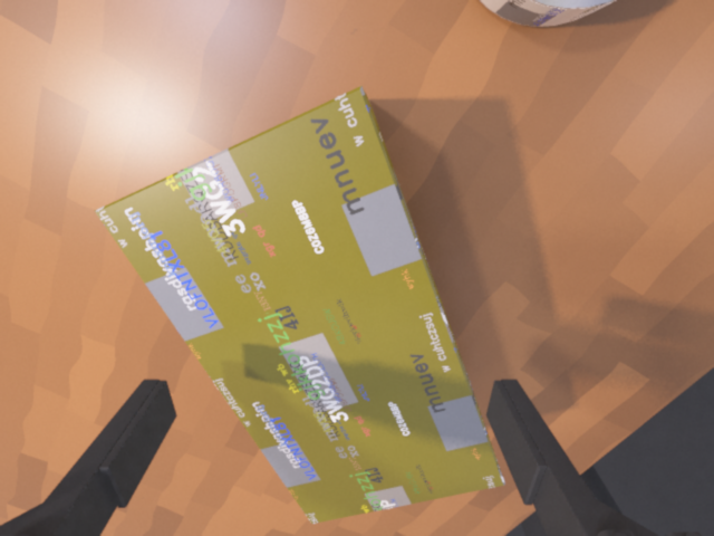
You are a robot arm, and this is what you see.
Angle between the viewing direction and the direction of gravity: 23°
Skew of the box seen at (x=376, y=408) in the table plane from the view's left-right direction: 68°
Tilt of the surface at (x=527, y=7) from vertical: 0°
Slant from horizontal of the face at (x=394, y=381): 0°
